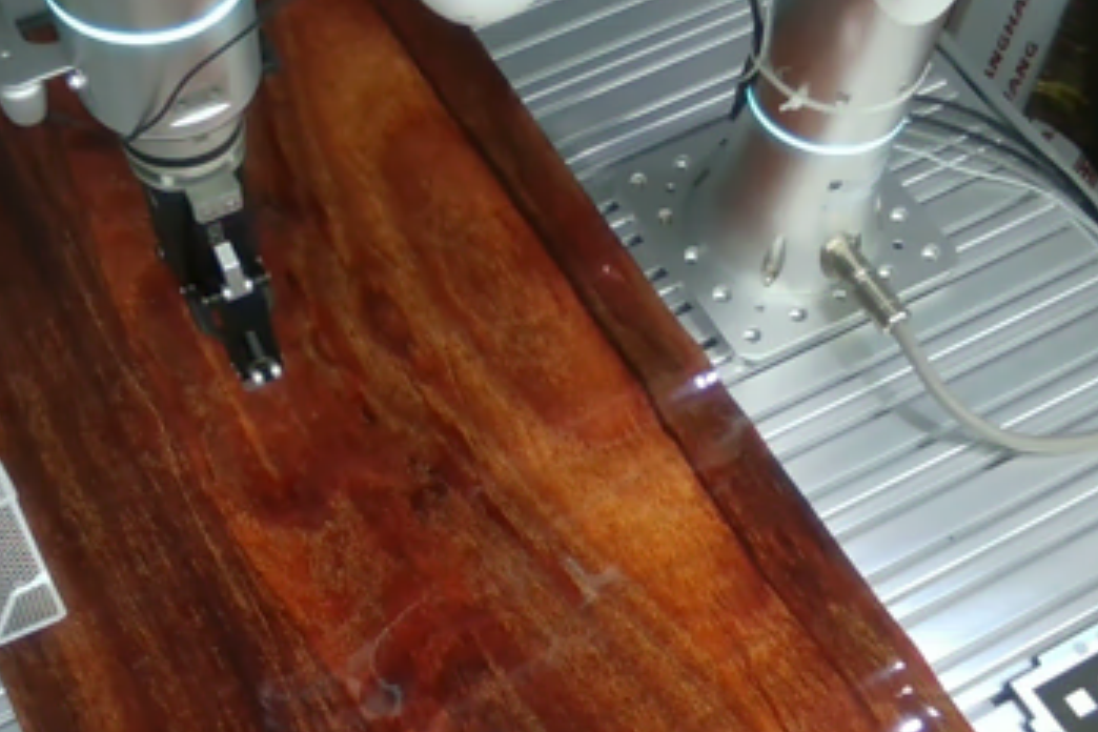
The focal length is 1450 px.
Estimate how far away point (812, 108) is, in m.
1.05
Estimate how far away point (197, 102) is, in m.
0.73
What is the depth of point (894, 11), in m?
0.96
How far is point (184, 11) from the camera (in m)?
0.68
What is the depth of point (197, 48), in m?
0.70
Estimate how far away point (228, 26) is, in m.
0.71
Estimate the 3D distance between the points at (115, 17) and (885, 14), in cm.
54.0
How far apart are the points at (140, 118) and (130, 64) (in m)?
0.03
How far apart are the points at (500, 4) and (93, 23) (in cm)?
19.0
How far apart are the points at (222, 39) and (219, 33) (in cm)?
0.6
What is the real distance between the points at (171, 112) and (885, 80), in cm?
54.3
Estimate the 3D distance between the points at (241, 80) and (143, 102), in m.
0.05
